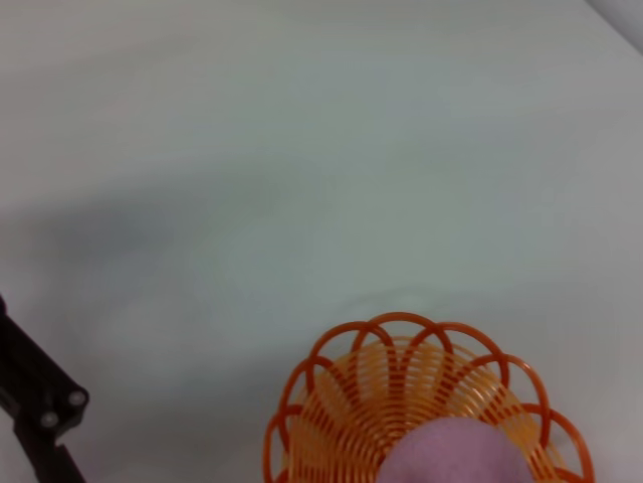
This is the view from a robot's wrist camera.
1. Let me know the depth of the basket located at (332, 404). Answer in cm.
26.8 cm
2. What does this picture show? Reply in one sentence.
An orange woven basket with a round pink object inside sits on a pale surface, with part of a black gripper visible at the left edge.
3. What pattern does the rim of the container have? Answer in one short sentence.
The rim is made of overlapping, scalloped loops.
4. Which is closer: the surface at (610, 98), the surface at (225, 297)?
the surface at (225, 297)
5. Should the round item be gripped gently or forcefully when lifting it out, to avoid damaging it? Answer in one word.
Gently
